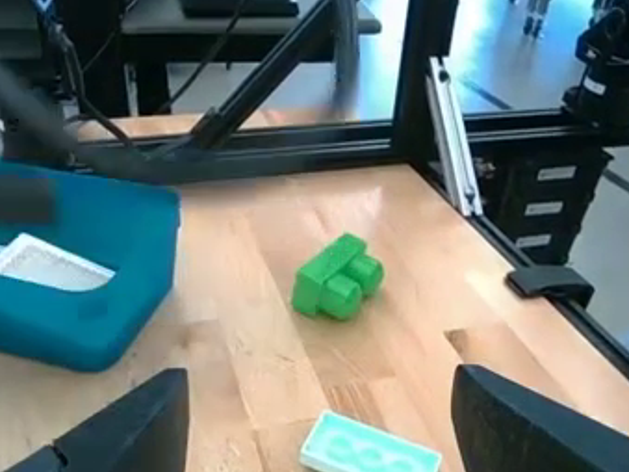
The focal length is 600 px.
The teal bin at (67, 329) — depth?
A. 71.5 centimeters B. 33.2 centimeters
B

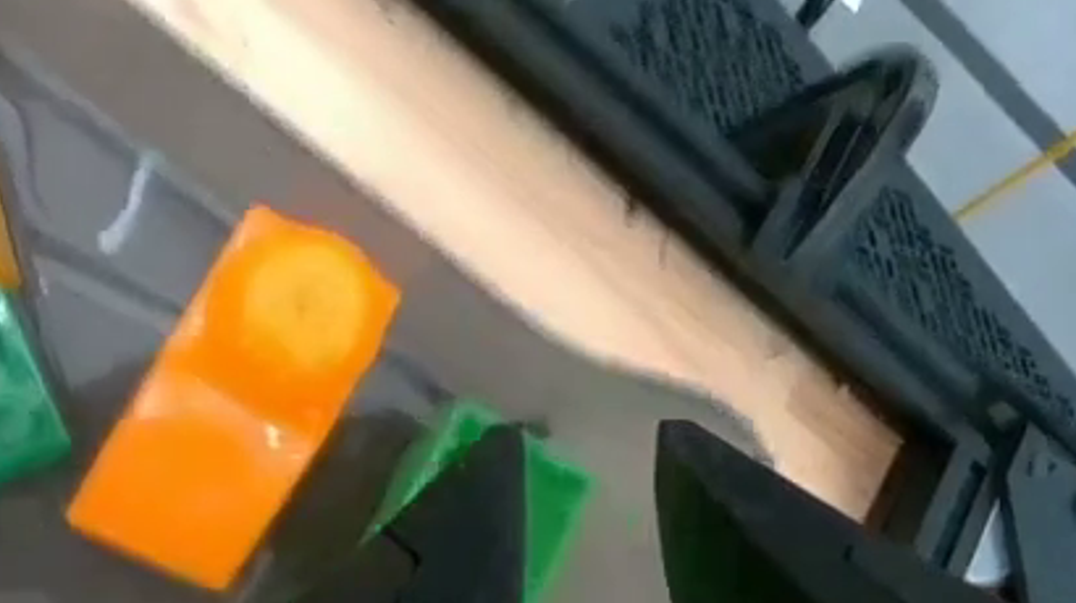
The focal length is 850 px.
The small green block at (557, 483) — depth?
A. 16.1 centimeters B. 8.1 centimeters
A

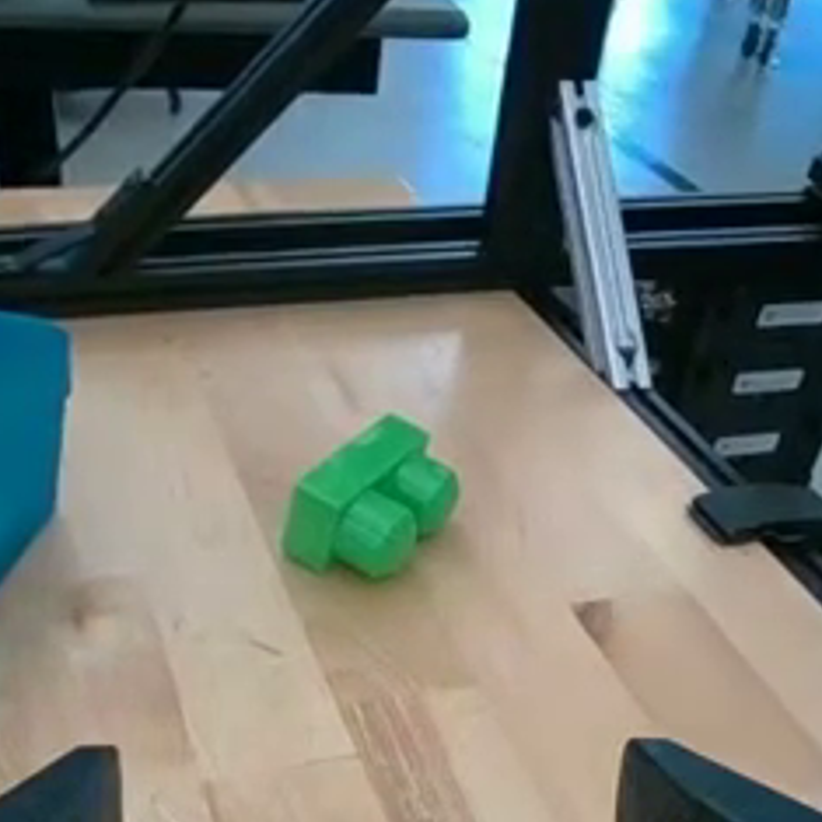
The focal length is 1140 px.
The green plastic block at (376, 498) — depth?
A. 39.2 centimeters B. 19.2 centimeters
A

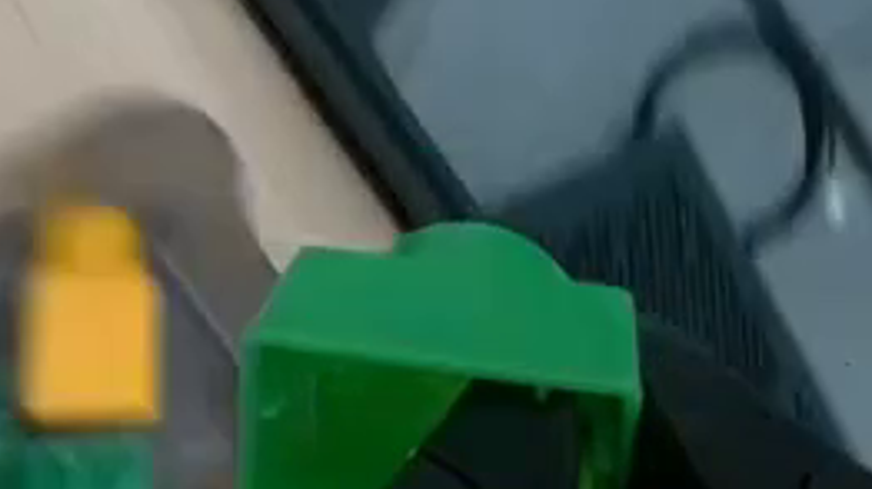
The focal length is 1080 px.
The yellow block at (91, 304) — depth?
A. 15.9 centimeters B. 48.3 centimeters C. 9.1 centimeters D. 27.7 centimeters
D

